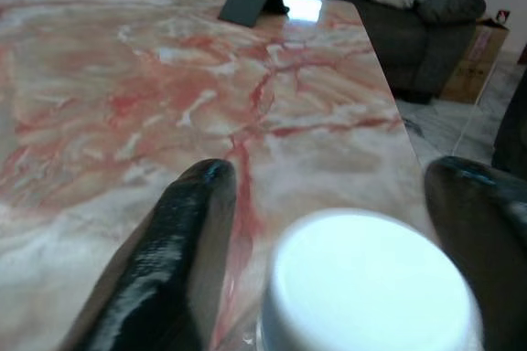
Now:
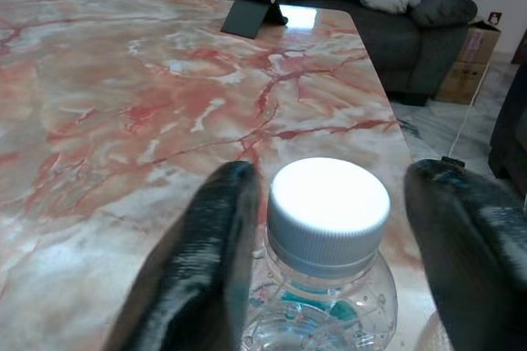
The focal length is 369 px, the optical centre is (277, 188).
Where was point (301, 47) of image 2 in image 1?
[302, 38]
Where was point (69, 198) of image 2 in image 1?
[33, 198]
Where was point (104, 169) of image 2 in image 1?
[76, 165]
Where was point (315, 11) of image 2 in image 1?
[319, 1]
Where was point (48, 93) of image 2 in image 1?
[24, 79]
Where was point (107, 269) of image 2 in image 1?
[66, 282]
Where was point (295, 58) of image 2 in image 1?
[296, 50]
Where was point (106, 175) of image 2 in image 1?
[77, 172]
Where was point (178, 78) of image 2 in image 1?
[168, 67]
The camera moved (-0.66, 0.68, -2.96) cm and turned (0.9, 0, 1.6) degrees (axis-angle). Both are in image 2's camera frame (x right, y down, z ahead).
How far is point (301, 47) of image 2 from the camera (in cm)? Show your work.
Match in image 1: (302, 38)
Lens distortion: small
Corrected for the turn = (302, 38) rotated by (-0.9, 0, -1.6) degrees = (298, 44)
Disparity in x = 298 - 301 = -3 px, too small to triangulate
Estimated depth ≈ 55.9 cm
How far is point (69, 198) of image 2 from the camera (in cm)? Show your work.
Match in image 1: (33, 198)
Lens distortion: small
Corrected for the turn = (33, 198) rotated by (-0.9, 0, -1.6) degrees = (33, 211)
Disparity in x = 33 - 69 = -36 px
Pixels from centre = 33 - 277 = -244 px
Depth = (focal length * move right - pixels from centre * move ahead) / disparity = (369 * (-0.66) - (-244) * (-2.96)) / (-36) = (-243.54 - 722.24) / (-36) = -965.78 / (-36) = 26.8 cm
